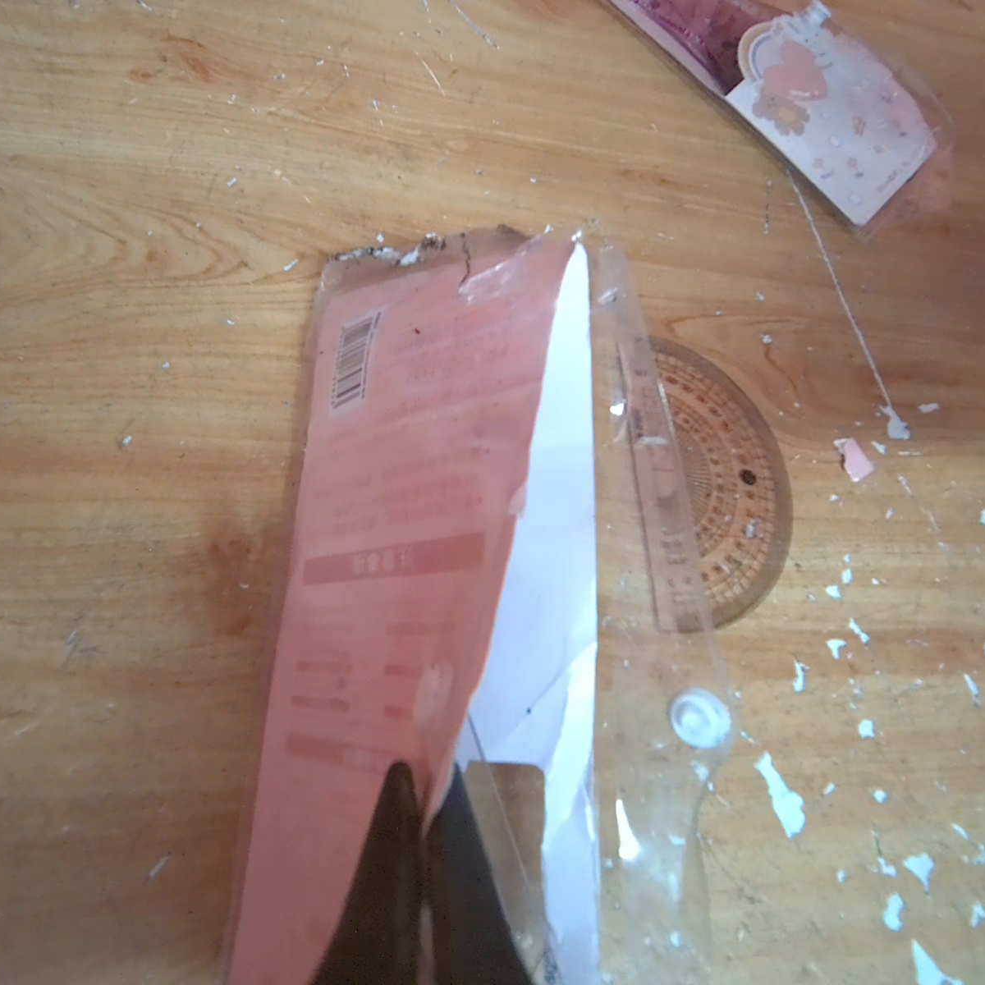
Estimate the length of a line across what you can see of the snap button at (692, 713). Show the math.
True size ≈ 1.8 cm
Endpoints: (675, 697), (724, 741)
Size in the image = √((724 - 675)² + (741 - 697)²) = 66 px
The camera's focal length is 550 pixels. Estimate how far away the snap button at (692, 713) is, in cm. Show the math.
Depth = focal length × true size / size in the image = 550 × 1.8 / 66 = 15.0 cm
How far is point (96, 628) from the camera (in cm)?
13.9
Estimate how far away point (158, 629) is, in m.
0.141
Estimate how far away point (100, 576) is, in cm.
14.3
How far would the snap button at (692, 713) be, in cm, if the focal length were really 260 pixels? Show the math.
Depth = focal length × true size / size in the image = 260 × 1.8 / 66 = 7.1 cm
